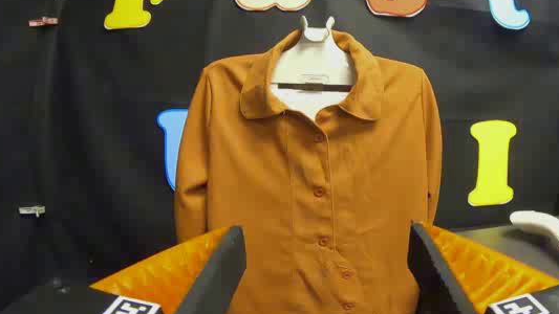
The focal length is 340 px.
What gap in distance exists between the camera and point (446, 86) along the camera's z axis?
92.6cm

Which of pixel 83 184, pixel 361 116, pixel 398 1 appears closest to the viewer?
pixel 361 116

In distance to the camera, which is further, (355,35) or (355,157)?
(355,35)

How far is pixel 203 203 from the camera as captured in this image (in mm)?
571

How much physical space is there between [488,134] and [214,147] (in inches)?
33.15

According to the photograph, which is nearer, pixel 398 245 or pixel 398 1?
pixel 398 245

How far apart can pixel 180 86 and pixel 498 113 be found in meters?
0.993

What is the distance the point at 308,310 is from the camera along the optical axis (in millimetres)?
542

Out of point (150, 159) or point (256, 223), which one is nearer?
point (256, 223)

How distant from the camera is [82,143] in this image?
39.63 inches

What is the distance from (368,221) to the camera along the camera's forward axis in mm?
539

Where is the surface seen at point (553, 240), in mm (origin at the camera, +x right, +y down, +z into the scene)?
(462, 203, 451)

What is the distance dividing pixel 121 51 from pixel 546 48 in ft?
4.744

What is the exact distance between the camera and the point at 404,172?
0.530 meters

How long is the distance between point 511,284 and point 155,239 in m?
1.086

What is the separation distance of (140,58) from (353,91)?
75.3 centimetres

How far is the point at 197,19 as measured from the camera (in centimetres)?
94.9

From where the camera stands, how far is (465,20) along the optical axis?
0.881m

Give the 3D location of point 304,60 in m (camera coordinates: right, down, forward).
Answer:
(0.040, -0.186, 0.555)

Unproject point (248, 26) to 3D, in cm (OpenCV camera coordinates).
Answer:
(-10.2, -43.2, 93.8)

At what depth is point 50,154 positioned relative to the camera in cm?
99.9

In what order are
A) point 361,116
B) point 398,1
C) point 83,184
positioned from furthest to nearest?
1. point 83,184
2. point 398,1
3. point 361,116

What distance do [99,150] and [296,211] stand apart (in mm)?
765
